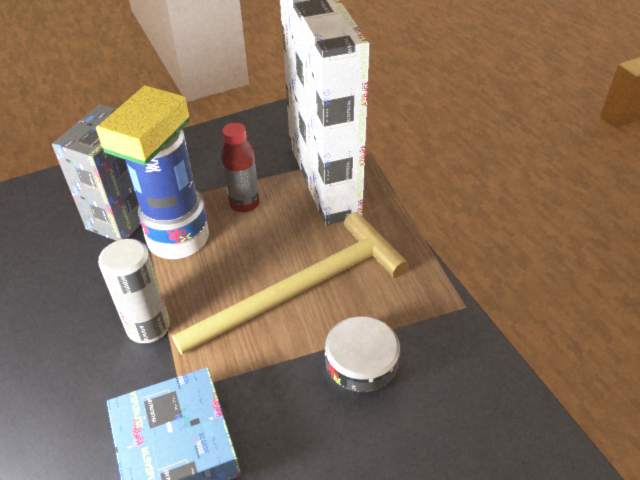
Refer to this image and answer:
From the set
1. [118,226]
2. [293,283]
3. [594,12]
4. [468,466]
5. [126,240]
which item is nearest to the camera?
[468,466]

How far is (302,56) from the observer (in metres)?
0.810

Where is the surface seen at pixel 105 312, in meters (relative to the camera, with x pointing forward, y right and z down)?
(0.816, -0.270, 0.091)

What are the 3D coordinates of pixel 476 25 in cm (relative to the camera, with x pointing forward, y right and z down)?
(269.8, 65.1, -89.2)

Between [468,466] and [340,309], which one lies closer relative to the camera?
[468,466]

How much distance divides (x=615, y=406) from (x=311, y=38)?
119.7 centimetres

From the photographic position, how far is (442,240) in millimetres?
1869

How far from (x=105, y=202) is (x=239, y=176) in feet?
0.584

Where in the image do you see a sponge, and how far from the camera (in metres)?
(143, 125), 0.722 metres

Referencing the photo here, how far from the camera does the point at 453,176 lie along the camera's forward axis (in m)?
2.057

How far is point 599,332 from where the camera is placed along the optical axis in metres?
1.642

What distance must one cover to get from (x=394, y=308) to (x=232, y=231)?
0.839ft

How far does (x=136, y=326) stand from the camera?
2.471ft

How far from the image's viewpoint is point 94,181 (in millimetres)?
821

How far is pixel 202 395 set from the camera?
0.686 meters

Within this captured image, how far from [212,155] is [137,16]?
1.984 metres

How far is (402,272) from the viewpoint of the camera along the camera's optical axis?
84.5cm

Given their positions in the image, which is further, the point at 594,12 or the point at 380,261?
the point at 594,12
